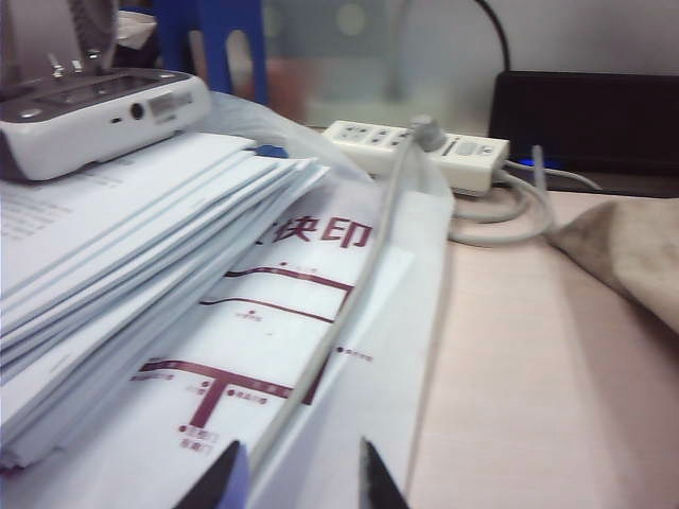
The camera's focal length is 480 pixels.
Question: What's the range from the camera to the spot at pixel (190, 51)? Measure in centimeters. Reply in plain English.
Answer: The spot at pixel (190, 51) has a depth from the camera of 54.2 cm.

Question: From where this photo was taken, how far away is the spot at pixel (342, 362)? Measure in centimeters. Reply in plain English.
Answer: The distance between the lens and the spot at pixel (342, 362) is 26.9 cm.

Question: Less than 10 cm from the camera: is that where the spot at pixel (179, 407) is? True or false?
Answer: false

